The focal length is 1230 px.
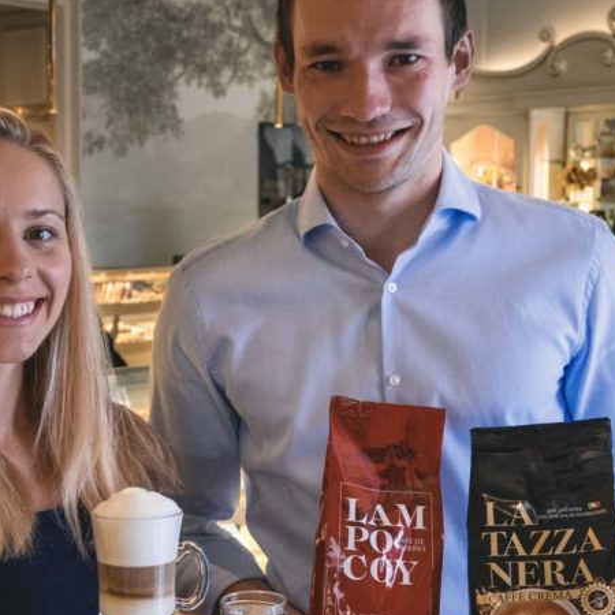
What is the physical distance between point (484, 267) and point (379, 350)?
0.17 m

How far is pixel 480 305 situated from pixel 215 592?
49cm

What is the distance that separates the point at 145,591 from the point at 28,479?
26cm

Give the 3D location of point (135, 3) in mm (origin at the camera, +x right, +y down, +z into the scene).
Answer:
(-1314, -2316, 9461)

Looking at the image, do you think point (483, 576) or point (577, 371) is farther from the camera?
point (577, 371)

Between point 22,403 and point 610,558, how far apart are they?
0.69m

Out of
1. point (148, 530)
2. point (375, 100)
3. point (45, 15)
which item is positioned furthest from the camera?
point (45, 15)

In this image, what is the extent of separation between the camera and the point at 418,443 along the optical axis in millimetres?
1344

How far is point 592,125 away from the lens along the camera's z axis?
977cm

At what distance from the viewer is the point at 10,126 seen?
138 cm

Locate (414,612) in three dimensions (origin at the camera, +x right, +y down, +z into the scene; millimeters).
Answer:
(116, 332, 1322)

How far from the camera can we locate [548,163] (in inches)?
396

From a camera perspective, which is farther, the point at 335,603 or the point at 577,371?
the point at 577,371

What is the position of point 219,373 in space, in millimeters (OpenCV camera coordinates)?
(-115, 87, 1597)

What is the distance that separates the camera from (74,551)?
51.6 inches

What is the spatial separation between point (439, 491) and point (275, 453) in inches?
10.8

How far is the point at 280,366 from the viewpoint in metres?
1.54

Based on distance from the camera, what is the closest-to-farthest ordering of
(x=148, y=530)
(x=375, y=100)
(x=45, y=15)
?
(x=148, y=530) → (x=375, y=100) → (x=45, y=15)

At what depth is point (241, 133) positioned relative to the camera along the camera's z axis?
10.5 m

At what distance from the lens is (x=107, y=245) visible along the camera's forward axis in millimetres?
9507

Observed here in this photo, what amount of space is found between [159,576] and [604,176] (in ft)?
29.3

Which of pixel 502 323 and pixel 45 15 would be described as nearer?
pixel 502 323

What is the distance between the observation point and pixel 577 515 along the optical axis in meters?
1.32
